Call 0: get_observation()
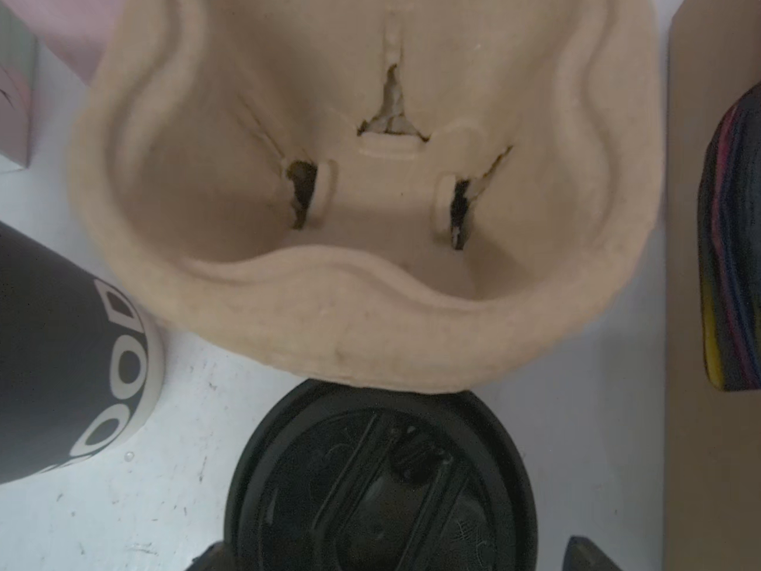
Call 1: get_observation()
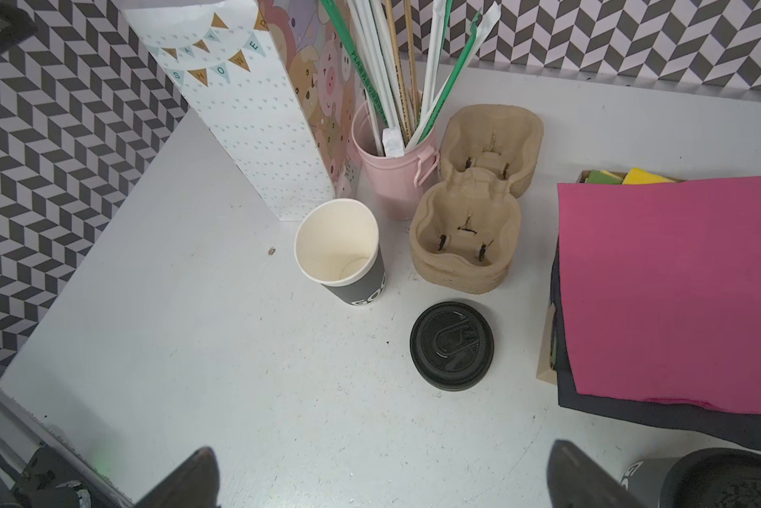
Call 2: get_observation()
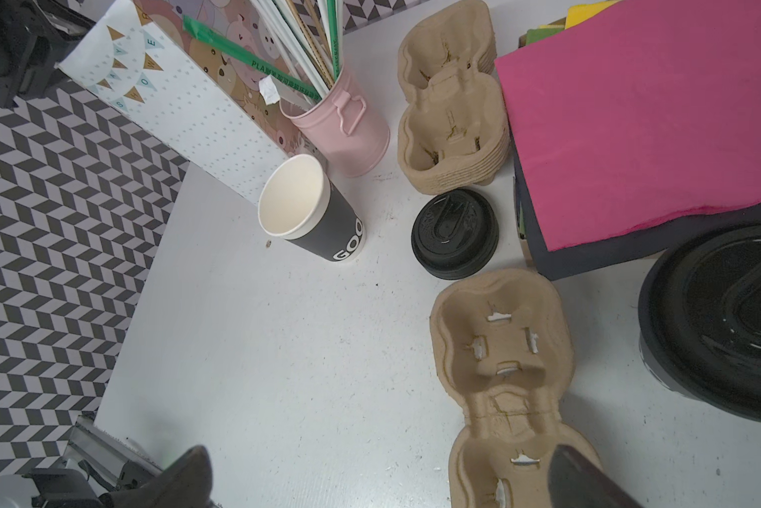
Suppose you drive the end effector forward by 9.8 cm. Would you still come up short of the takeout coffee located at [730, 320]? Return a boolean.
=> False
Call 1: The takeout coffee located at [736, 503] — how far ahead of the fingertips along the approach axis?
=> ~5.3 cm
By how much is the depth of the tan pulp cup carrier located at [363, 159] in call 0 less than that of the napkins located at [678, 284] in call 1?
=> 18.7 cm
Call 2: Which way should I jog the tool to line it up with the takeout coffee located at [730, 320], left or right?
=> Right
